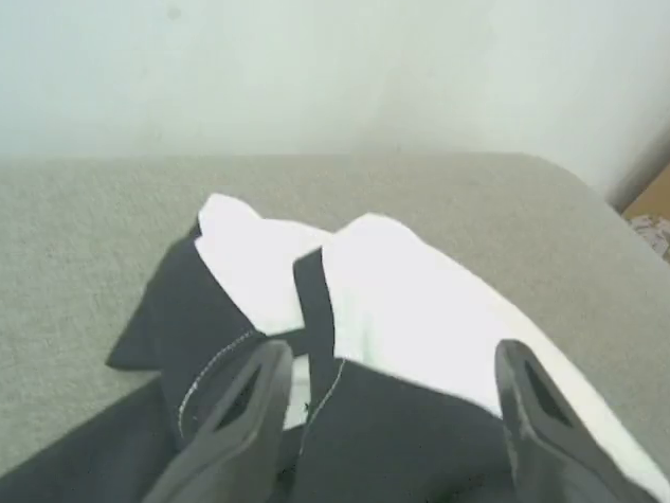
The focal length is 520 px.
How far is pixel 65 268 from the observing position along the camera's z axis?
268 mm

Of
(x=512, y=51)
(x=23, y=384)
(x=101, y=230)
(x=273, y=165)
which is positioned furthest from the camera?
(x=512, y=51)

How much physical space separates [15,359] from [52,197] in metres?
0.108

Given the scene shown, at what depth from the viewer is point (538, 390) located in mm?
84

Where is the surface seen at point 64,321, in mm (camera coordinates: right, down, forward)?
(-118, 32, 246)

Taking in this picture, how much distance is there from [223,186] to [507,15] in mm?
344

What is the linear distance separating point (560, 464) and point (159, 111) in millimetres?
458

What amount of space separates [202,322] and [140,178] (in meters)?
0.140

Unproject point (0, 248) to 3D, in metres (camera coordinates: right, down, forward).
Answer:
(-0.154, -0.001, 0.265)

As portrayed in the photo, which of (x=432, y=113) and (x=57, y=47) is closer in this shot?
(x=57, y=47)

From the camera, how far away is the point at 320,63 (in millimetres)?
483

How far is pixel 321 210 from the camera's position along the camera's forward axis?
369mm

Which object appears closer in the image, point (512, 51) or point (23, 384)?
point (23, 384)

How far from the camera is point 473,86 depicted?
0.568 m

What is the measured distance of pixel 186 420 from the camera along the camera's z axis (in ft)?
0.684

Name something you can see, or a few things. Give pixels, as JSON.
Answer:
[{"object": "garment", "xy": [419, 305]}]

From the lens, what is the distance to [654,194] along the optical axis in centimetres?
92.1

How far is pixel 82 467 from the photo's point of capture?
193mm
